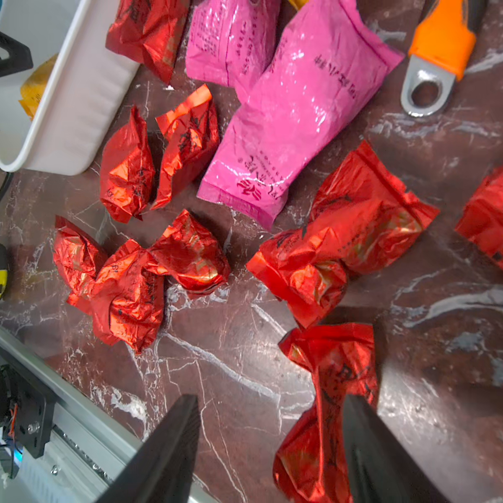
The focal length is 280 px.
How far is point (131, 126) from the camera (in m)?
0.24
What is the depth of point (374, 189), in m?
0.13
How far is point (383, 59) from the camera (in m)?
0.15
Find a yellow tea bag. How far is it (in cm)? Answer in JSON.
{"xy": [33, 88], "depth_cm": 28.4}
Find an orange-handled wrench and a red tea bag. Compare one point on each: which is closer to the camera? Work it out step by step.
Orange-handled wrench: pixel (444, 39), depth ≈ 13.7 cm
Red tea bag: pixel (128, 168), depth ≈ 23.6 cm
Compare the depths: 13.7 < 23.6
Closer: orange-handled wrench
